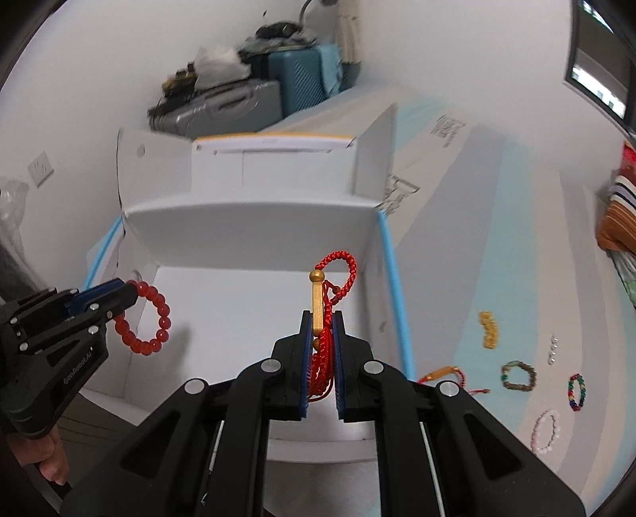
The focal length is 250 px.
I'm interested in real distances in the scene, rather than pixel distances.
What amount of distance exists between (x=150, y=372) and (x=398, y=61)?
1.345 metres

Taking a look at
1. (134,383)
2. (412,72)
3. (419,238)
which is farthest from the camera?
(412,72)

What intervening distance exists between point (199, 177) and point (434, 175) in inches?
21.63

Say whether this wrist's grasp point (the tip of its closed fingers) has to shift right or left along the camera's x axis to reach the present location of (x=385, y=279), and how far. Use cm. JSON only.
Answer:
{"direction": "right", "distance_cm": 5.3}

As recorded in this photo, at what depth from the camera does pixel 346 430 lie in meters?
0.216

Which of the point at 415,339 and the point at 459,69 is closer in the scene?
the point at 415,339

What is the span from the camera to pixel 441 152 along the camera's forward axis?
638 mm

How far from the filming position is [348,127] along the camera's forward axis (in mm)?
689

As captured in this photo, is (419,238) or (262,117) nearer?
(419,238)

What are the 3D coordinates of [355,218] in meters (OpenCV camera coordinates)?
(0.034, -0.045, 0.265)

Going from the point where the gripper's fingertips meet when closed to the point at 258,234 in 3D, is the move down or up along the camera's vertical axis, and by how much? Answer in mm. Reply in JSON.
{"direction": "up", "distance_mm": 66}

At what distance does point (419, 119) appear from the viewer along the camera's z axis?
76.1cm

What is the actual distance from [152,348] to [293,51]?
3.290 ft

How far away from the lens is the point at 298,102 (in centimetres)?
83.0

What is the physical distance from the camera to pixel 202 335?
0.276m

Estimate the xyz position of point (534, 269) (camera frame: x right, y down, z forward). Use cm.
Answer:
(42.7, 2.0, 36.4)

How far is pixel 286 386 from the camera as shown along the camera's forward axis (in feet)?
0.225

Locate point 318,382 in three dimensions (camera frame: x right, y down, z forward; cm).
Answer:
(-0.3, 5.5, 10.0)

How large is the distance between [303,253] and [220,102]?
630mm

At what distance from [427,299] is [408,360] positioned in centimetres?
18.3

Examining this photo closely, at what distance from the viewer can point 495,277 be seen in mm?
348

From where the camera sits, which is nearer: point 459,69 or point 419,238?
point 419,238

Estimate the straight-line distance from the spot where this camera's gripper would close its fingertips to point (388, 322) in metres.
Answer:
0.088

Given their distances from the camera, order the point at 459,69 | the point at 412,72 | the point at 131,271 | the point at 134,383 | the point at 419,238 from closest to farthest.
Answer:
the point at 134,383 → the point at 131,271 → the point at 419,238 → the point at 459,69 → the point at 412,72

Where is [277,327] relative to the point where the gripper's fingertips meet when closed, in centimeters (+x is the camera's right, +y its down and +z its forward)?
(-5.9, 4.7, 16.0)

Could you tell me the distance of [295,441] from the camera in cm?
20.6

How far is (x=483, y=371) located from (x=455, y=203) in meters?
0.363
